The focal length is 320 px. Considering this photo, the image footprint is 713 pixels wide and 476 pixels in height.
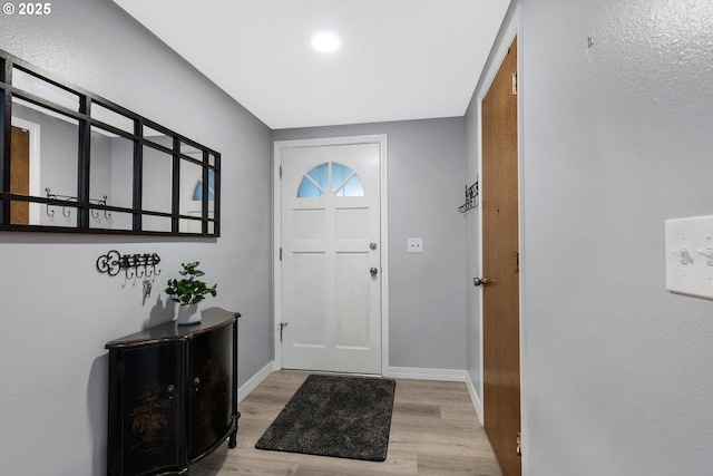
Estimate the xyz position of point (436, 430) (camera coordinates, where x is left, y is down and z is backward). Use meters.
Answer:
(-0.52, 1.27, -2.12)

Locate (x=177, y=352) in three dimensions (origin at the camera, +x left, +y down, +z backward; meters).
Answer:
(0.83, 0.53, -1.49)

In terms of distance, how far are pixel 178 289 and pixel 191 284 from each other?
2.6 inches

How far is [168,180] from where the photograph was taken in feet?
6.00

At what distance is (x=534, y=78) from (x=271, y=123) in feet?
7.81

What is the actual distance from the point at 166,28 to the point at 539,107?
6.05 ft

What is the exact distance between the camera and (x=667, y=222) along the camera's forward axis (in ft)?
1.87

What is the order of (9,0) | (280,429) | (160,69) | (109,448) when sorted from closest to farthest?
1. (9,0)
2. (109,448)
3. (160,69)
4. (280,429)

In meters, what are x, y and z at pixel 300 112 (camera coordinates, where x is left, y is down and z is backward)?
(0.48, -1.08, -2.77)

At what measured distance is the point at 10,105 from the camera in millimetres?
1092

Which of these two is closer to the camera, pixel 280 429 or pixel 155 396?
pixel 155 396

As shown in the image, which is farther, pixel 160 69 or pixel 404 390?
pixel 404 390

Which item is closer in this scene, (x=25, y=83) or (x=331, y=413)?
(x=25, y=83)

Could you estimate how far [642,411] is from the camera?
0.65 meters

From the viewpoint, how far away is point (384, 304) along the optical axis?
3.00m

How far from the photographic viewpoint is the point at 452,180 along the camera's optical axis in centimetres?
291

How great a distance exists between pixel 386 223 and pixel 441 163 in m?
0.74

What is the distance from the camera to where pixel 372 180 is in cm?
303

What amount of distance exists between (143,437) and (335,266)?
1.92 m

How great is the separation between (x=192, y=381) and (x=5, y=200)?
1018mm

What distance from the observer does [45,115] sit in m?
1.21

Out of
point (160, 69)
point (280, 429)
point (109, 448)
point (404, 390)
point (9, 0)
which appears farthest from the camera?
point (404, 390)

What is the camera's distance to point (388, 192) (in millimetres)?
3016
